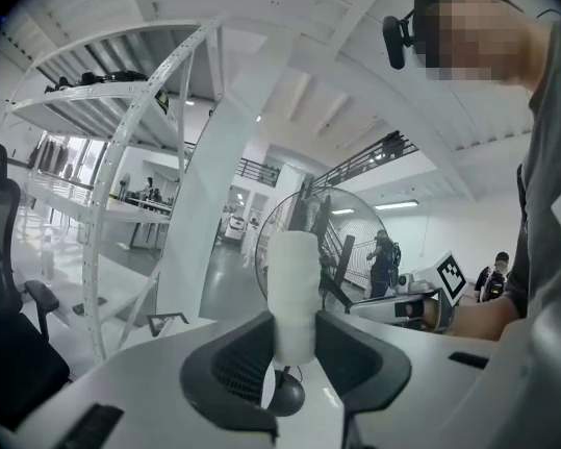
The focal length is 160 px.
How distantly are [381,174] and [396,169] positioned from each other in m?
0.383

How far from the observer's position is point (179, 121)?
600 mm

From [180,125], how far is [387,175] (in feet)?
10.873

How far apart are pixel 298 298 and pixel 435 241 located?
12.441 feet

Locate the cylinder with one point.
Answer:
(296, 277)

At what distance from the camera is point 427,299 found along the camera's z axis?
0.142m

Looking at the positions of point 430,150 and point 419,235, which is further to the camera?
point 419,235

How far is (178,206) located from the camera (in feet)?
2.521

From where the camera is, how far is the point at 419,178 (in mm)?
2035

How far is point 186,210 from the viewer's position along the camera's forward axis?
779mm

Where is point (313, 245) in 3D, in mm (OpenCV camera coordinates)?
(23, 15, 107)

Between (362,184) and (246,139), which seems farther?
(362,184)

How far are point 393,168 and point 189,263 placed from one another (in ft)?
11.175

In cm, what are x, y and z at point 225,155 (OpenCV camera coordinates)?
(-30.8, -38.2, 82.1)

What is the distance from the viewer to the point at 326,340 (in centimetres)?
8.5

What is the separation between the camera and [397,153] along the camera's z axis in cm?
271.6

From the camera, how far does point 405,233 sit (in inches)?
119.97

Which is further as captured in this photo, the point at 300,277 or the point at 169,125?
the point at 169,125
